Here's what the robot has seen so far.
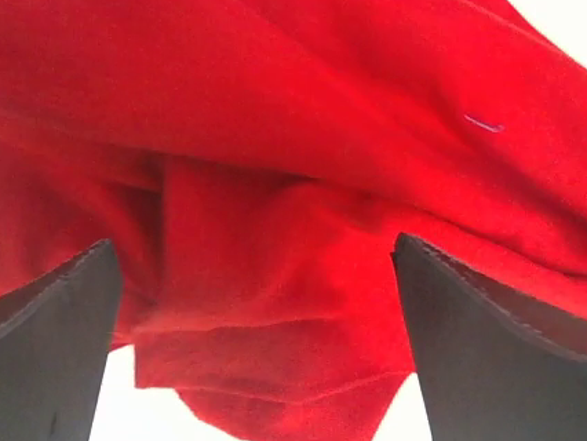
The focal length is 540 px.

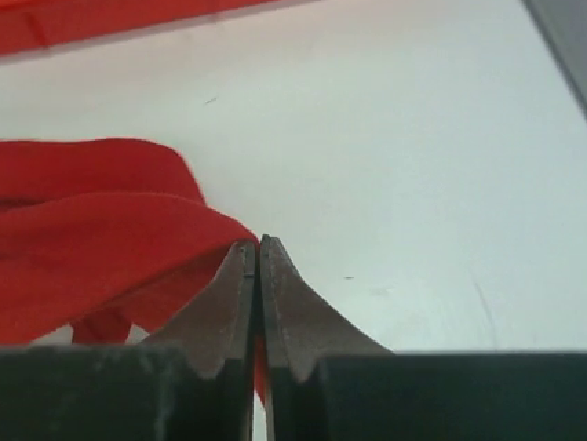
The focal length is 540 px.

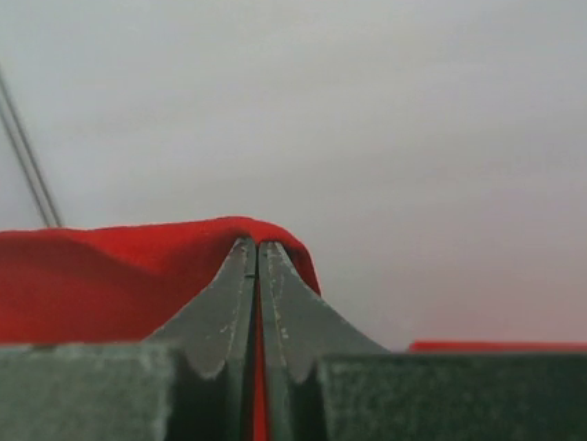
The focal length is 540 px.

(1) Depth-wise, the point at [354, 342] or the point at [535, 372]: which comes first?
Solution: The point at [535, 372].
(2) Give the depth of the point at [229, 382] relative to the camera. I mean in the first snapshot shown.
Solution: Around 7.3 in.
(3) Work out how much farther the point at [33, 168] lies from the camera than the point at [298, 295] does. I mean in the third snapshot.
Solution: Around 36.2 in.
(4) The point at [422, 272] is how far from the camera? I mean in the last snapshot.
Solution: Around 33.0 in.
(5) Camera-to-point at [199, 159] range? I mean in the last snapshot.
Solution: Around 35.2 in.
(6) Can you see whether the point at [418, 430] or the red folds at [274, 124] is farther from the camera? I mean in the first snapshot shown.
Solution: The point at [418, 430].
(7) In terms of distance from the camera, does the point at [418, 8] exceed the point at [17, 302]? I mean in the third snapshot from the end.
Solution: Yes.
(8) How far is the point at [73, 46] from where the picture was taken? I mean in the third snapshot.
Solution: Around 34.9 in.
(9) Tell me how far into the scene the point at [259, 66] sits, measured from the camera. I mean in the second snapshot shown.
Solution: Around 18.0 in.
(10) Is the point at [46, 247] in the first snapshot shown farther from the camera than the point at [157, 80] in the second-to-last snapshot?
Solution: No.
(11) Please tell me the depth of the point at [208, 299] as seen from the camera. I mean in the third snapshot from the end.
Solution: Around 6.3 in.
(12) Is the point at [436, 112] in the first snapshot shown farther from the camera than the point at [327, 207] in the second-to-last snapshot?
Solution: No.
